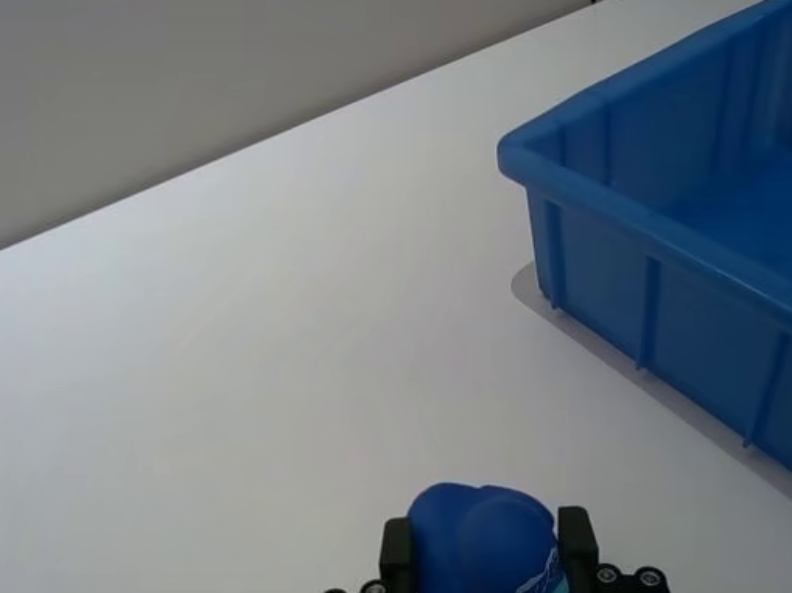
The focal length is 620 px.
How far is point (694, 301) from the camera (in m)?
0.177
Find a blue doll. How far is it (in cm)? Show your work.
Position in the image: (481, 562)
Endpoints: (419, 579), (561, 561)
Size in the image = √((561 - 419)² + (579 - 561)²) = 143 px
Physical size ≈ 3.8 cm
Distance = focal length × physical size / size in the image = 620 × 3.8 / 143 = 16.5 cm
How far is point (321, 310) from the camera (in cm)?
27.9
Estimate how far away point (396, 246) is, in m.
0.305
